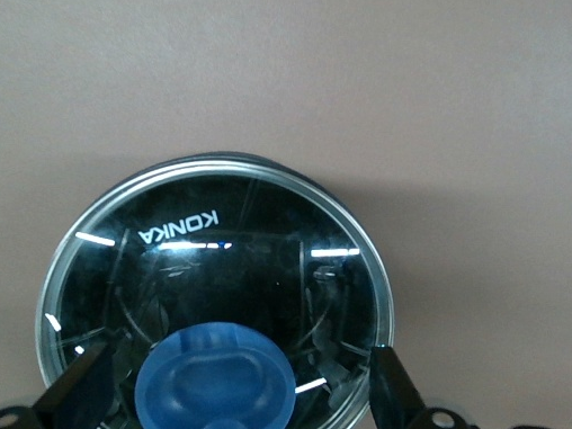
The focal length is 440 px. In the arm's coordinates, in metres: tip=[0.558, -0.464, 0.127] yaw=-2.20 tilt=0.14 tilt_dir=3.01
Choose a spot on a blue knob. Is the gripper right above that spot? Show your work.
Blue knob: pixel (215, 387)
Going straight down, the gripper lands at: (243, 354)
Error right in the picture ≈ -0.011 m
Error up in the picture ≈ -0.013 m
Picture right, in the arm's axes = (cos(yaw), sin(yaw)) = (cos(-2.20), sin(-2.20)) = (-0.589, -0.808)
Picture up, in the arm's axes = (-sin(yaw), cos(yaw)) = (0.808, -0.589)
Move = error right · picture right + error up · picture up = -0.011 · (-0.589, -0.808) + (-0.013) · (0.808, -0.589) = (-0.004, 0.017) m
New position = tip + move = (0.558, -0.464) + (-0.004, 0.017) = (0.554, -0.447) m
Distance to move = √((-0.004)² + 0.017²) = 0.017 m
Lined up (within 0.02 m)? 0.017 < 0.02, so yes
